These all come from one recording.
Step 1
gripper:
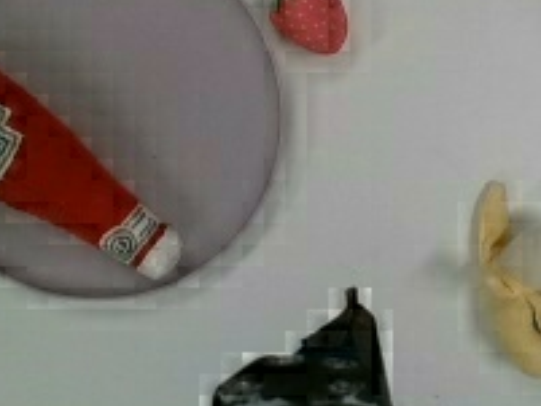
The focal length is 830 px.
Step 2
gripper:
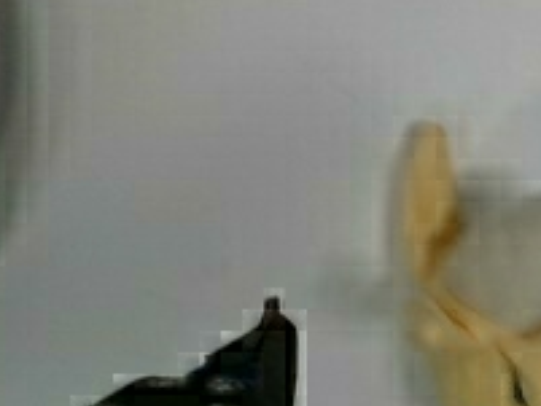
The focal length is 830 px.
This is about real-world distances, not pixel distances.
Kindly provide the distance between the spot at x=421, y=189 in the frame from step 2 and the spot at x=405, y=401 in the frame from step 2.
3.0 inches

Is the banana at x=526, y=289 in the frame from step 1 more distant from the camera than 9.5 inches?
yep

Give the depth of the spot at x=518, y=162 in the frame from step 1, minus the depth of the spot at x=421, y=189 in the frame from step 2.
9.8 inches

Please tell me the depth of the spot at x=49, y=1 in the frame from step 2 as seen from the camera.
12.7 inches

